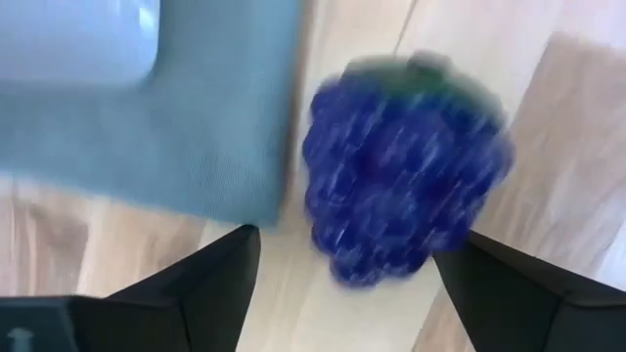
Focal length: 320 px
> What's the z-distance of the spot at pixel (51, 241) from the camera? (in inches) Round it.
About 5 in
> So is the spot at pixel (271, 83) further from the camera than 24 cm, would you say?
No
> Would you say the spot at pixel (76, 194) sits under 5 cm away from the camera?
No
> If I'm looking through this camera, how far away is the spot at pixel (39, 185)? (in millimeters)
About 119 mm
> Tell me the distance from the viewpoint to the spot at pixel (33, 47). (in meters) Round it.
About 0.11 m
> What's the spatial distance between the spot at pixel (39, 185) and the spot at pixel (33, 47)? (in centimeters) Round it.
About 5 cm
